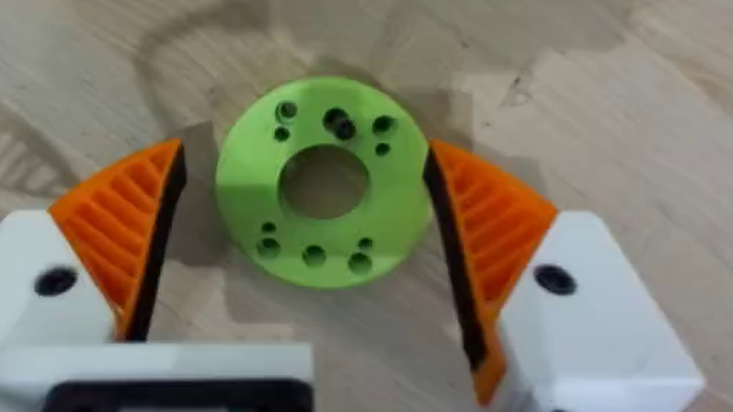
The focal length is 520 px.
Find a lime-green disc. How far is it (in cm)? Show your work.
Pixel: (325, 253)
Endpoints: (323, 77), (323, 286)
Span in the image = 286 − 77 = 209 px
Actual span ≈ 8.7 cm
Distance = focal length × actual span ÷ span in the image = 520 × 8.7 ÷ 209 = 21.6 cm
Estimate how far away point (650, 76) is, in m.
0.22
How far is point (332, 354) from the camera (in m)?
0.24
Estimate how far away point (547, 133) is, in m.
0.22
